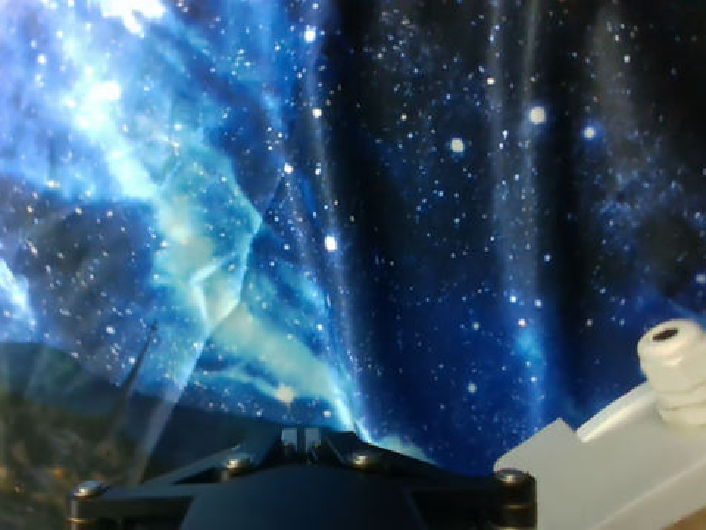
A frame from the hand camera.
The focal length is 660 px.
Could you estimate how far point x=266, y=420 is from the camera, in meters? about 0.422 meters
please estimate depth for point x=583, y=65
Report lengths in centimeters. about 38.6 centimeters
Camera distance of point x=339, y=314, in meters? about 0.384 meters
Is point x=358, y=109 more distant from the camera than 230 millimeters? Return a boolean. true
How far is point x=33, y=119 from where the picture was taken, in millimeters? about 396 millimeters
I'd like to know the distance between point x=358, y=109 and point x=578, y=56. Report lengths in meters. about 0.127 meters
